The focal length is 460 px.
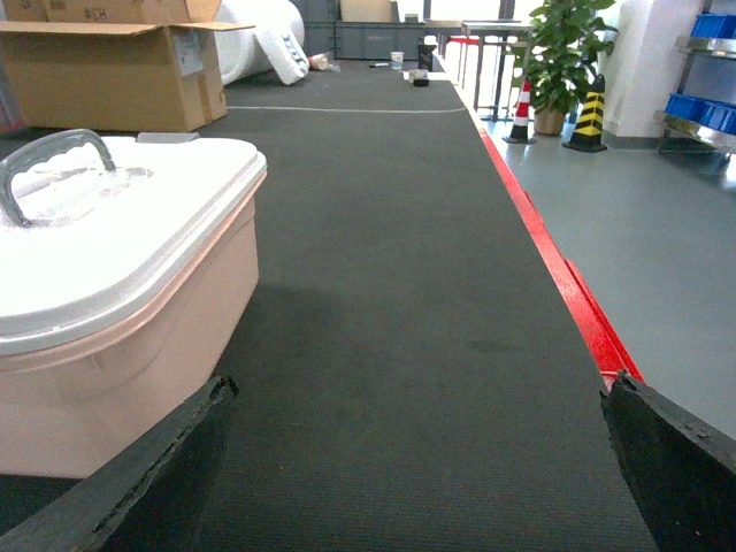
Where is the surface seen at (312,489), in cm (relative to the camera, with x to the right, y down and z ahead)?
(-4.5, 14.4, 32.4)

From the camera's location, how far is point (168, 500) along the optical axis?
0.08 m

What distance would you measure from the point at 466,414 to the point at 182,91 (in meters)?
1.11

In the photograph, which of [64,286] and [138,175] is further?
[138,175]

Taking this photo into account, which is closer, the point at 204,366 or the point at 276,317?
the point at 204,366

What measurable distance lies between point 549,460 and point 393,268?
1.023ft

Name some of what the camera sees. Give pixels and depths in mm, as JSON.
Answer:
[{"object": "box", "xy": [128, 334], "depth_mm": 240}]

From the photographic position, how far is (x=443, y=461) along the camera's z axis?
13.45 inches

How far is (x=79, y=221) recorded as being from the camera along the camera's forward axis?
12.06 inches

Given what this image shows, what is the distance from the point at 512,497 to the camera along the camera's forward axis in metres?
0.32

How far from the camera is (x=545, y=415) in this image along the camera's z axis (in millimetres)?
378

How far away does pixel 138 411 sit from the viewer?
0.29 m

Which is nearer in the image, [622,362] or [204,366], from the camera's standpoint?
[204,366]

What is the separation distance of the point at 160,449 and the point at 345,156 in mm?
1001

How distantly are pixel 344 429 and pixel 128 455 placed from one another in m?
0.30

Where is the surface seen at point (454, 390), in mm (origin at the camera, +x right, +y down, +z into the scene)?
(68, 92, 402)

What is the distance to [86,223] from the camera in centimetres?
30.3

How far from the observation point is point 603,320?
19.23 inches
